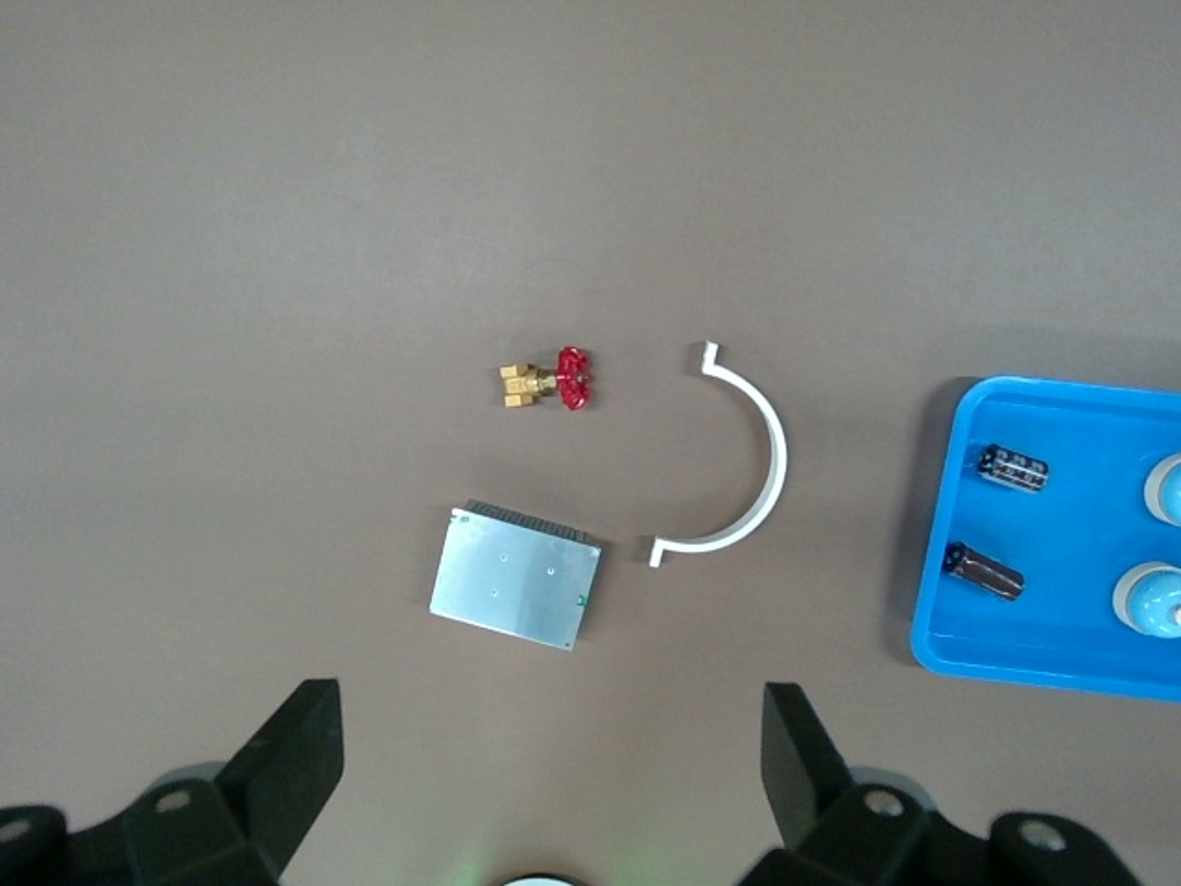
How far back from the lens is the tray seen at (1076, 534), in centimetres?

around 62.3 cm

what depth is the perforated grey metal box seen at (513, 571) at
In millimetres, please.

around 613 mm

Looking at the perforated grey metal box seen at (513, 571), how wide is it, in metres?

around 0.130 m

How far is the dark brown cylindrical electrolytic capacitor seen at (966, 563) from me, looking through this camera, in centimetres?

around 60.8 cm

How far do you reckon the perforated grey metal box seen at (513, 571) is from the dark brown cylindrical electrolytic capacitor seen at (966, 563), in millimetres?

around 387 mm

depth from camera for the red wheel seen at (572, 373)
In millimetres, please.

around 576 mm

